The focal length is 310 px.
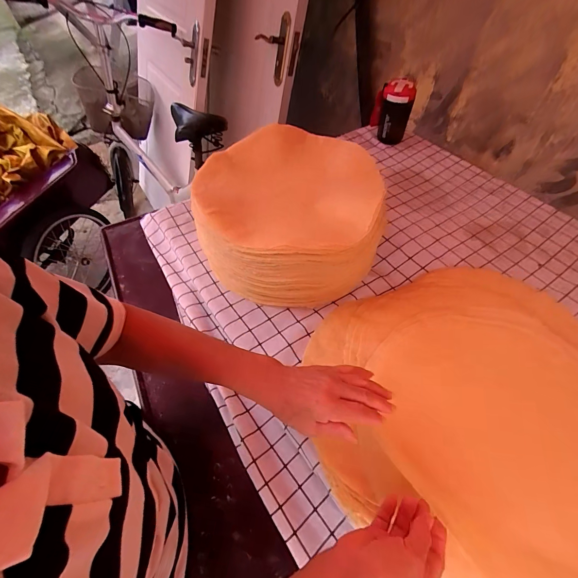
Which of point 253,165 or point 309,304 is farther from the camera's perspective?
point 253,165

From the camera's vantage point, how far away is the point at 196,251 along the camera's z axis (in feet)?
2.209

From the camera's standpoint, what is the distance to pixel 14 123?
1243 millimetres

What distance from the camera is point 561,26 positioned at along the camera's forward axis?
0.714 metres

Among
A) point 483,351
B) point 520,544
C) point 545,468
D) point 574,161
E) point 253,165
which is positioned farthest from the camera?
point 574,161

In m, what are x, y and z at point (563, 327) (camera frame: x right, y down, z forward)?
(0.473, 0.067, 0.532)

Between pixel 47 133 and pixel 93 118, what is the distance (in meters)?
0.208

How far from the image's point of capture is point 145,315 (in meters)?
0.384

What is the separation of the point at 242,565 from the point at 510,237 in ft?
2.554

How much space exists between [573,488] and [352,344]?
1.083 ft

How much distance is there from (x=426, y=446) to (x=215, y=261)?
436 millimetres

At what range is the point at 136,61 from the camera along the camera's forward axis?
157.1 centimetres

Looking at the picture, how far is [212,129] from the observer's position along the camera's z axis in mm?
1033

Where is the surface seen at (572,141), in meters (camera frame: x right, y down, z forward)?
(0.672, -0.350, 0.729)

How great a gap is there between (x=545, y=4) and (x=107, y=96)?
148.6 centimetres

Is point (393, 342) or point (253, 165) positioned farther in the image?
point (253, 165)

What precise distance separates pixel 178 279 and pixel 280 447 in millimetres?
397

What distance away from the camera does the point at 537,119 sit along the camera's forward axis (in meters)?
0.759

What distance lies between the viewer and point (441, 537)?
32.7 centimetres

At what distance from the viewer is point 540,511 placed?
0.381m

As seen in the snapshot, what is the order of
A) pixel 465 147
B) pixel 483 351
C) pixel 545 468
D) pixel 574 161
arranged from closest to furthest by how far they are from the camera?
pixel 545 468 < pixel 483 351 < pixel 574 161 < pixel 465 147

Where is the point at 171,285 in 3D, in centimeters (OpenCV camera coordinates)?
(-25.1, -0.8, 65.9)

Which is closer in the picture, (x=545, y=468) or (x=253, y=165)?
(x=545, y=468)
